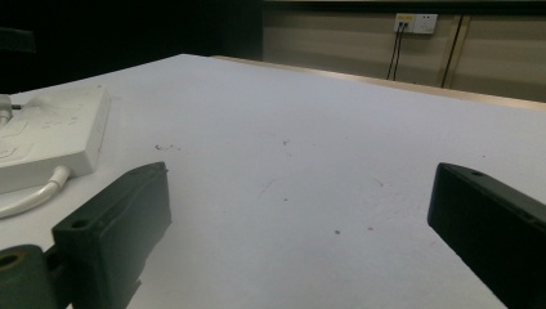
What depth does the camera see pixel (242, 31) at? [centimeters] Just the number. 107.7
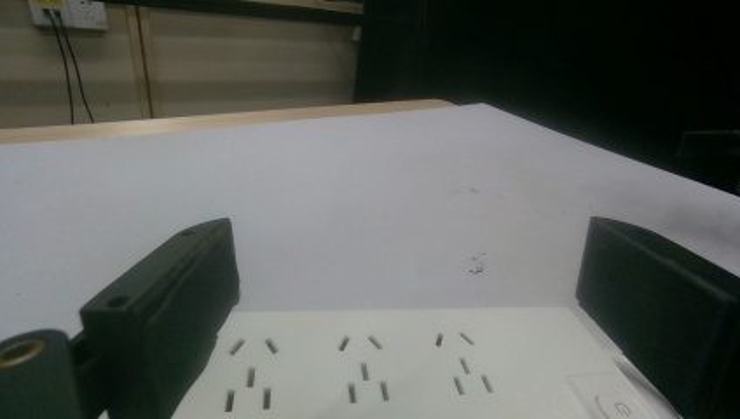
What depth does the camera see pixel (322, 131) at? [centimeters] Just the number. 44.4
